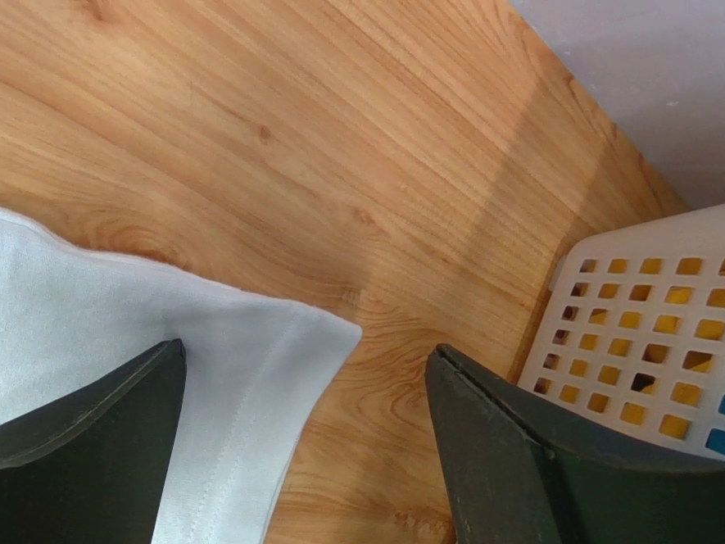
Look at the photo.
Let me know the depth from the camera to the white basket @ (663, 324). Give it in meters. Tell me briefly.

0.173 meters from the camera.

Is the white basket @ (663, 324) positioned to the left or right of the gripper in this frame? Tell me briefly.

right

